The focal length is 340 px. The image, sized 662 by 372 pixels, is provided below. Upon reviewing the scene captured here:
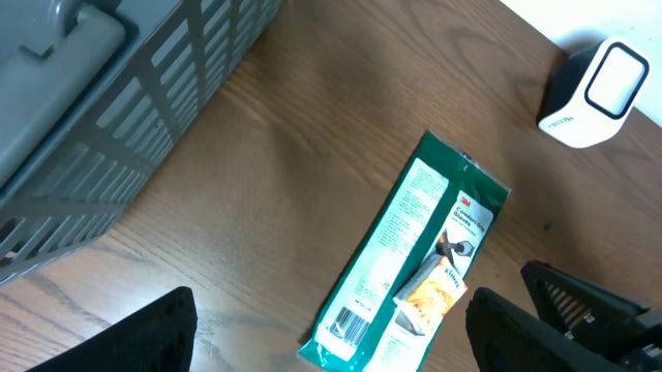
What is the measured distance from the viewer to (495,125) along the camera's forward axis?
1.517 feet

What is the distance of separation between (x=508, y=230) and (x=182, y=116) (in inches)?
16.38

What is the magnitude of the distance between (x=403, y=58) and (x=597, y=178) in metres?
0.353

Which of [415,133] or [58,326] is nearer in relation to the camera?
[58,326]

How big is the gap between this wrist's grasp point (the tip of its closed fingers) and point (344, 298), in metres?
0.283

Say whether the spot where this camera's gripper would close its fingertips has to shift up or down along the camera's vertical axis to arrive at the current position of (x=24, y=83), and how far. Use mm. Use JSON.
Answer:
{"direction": "up", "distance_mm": 65}

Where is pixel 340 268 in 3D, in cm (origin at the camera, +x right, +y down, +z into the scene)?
(0.8, 9.2, 38.0)

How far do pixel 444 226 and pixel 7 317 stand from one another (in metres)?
0.440

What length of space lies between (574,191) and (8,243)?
60.3 cm

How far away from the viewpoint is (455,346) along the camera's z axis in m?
0.407

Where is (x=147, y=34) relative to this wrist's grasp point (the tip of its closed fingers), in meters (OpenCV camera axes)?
(-0.070, -0.092, 0.031)

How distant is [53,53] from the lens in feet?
0.333

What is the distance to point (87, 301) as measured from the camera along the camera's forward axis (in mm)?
309

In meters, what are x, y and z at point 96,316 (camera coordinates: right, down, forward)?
(-0.221, 0.121, 0.310)

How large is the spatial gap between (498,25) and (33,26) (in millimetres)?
540

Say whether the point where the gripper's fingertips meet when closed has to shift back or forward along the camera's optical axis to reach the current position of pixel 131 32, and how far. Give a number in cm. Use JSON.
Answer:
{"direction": "forward", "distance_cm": 2.7}

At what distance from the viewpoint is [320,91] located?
0.396m

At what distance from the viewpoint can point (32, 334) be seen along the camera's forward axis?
0.296 meters

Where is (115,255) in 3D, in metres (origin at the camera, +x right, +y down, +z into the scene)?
(-0.210, 0.066, 0.320)

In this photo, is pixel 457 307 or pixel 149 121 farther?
pixel 457 307

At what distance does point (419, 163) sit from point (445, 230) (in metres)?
0.087

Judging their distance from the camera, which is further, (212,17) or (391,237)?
(391,237)

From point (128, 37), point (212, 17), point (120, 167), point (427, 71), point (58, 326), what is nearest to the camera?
point (128, 37)

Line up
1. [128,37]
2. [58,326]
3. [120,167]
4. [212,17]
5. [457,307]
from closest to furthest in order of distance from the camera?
[128,37] → [212,17] → [120,167] → [58,326] → [457,307]

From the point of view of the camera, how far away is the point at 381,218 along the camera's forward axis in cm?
39.0

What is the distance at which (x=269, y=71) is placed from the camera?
1.252 ft

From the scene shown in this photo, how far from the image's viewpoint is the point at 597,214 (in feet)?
1.631
